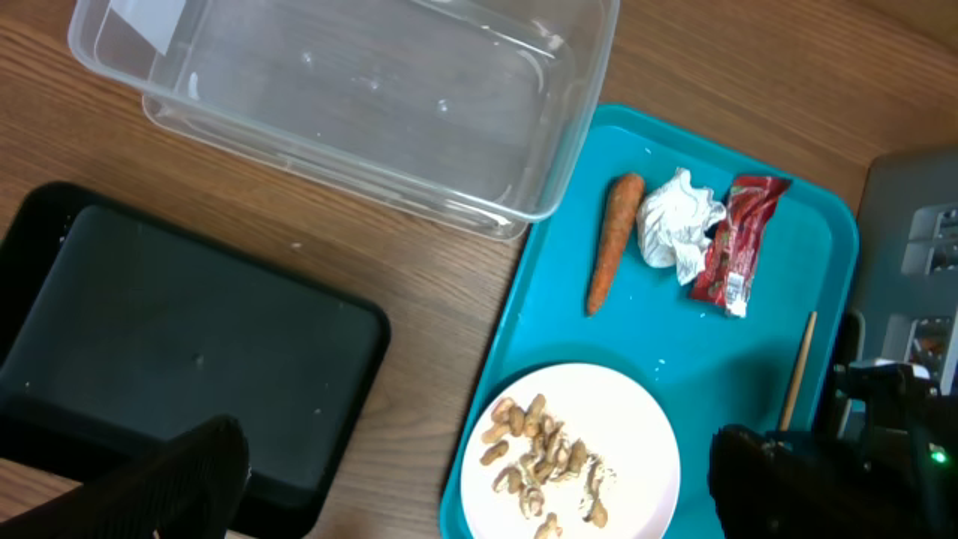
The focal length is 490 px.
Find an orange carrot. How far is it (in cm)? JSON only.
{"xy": [626, 193], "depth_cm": 40.9}
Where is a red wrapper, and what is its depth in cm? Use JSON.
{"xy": [723, 283], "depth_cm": 41.9}
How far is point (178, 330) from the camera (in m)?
0.376
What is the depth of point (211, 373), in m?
0.378
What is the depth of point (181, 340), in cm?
37.6
